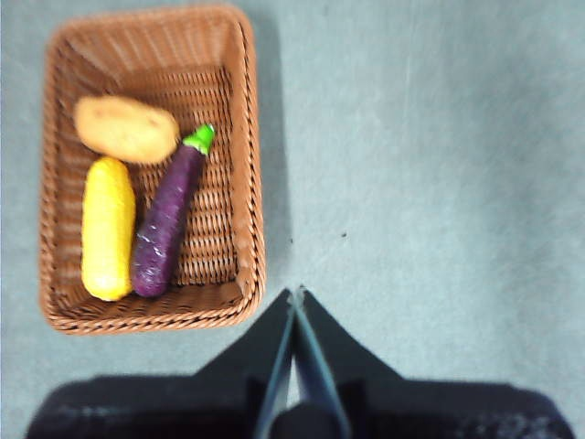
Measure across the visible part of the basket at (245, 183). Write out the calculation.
Actual size ≈ 19.1 cm
Edges: (42, 174), (259, 164)
Apparent size = √((259 − 42)² + (174 − 164)²) = 217 px
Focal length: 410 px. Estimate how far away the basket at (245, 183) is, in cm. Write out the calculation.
Depth = focal length × actual size / apparent size = 410 × 19.1 / 217 = 36.1 cm
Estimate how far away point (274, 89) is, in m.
0.429
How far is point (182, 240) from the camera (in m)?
0.380
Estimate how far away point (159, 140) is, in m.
0.367
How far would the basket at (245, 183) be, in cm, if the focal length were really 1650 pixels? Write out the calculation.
Depth = focal length × actual size / apparent size = 1650 × 19.1 / 217 = 145.2 cm
